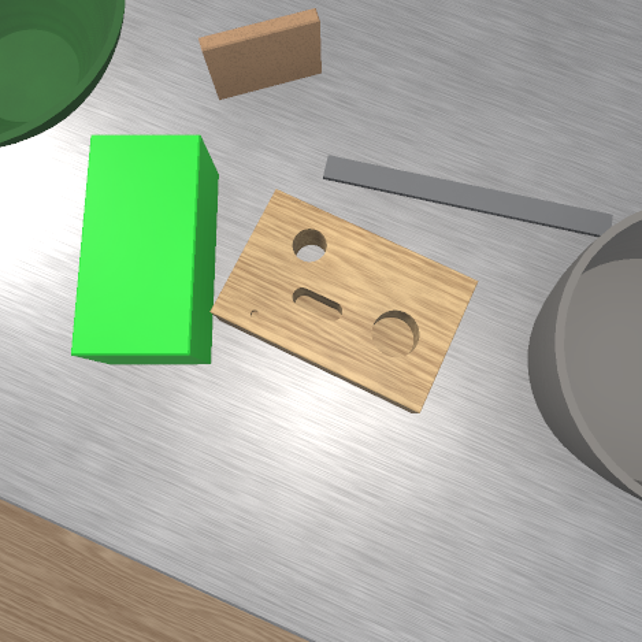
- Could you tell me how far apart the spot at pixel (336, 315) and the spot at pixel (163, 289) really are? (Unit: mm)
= 90
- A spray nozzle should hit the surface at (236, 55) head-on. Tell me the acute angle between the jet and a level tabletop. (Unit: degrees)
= 0
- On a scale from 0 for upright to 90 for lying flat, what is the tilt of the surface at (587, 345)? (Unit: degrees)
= 90
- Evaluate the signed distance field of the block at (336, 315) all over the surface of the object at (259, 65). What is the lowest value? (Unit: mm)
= 76
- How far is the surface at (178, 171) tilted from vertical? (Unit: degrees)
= 90
